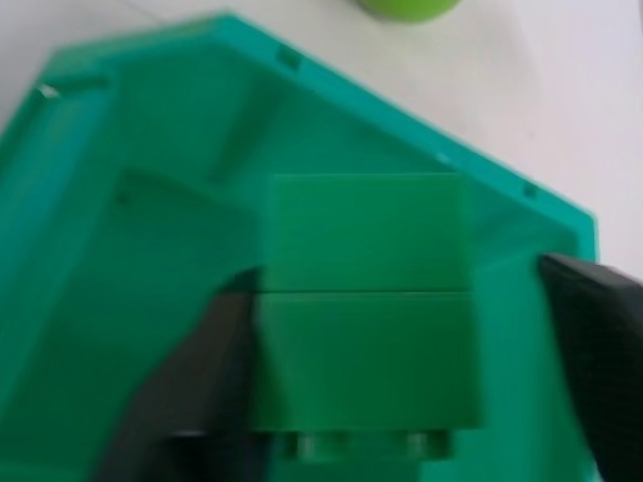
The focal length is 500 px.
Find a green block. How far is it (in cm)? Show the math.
Position in the image: (351, 232)
Opposite edges: (268, 234), (464, 231)
Size in the image = sqrt((464 - 268)**2 + (234 - 231)**2) = 196 px
Physical size ~ 3.4 cm
Depth = focal length * physical size / size in the image = 500 * 3.4 / 196 = 8.7 cm
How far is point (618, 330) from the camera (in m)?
0.069
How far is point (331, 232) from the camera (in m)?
0.084
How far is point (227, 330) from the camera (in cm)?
7.2
